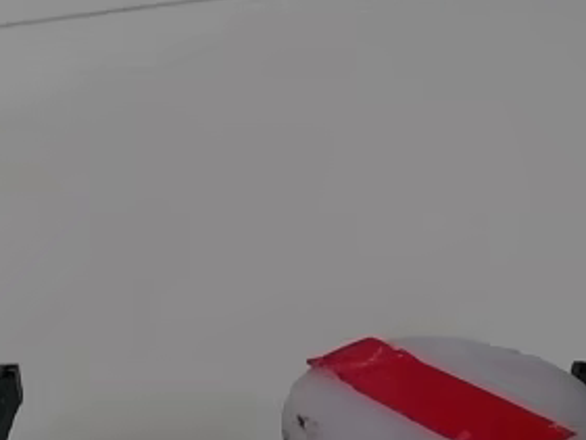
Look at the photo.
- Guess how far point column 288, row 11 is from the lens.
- Roughly 25.8 cm
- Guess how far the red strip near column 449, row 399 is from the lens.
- Roughly 8.9 cm
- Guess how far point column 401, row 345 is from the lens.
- Roughly 10.0 cm
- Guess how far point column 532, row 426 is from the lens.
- Roughly 8.5 cm
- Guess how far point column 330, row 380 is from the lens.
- Roughly 9.5 cm
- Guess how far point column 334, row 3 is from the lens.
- Roughly 26.5 cm
